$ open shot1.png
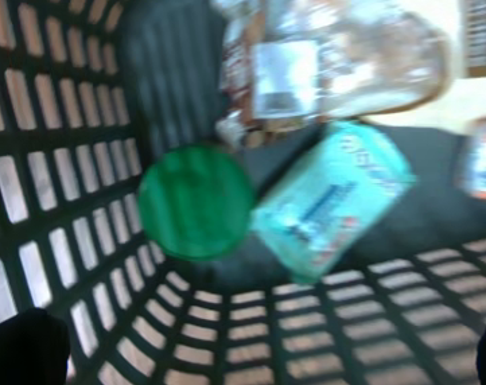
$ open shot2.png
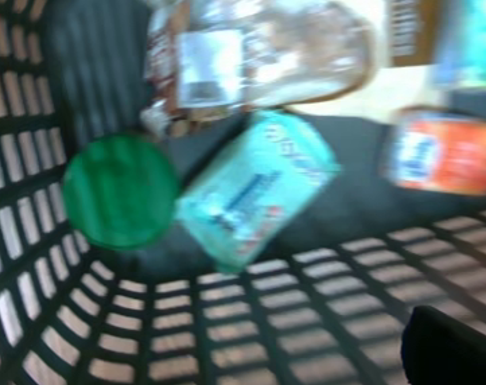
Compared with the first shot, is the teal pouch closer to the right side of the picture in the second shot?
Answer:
No.
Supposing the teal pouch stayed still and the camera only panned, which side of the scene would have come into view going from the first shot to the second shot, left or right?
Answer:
Right.
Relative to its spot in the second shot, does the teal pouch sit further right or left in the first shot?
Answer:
Right.
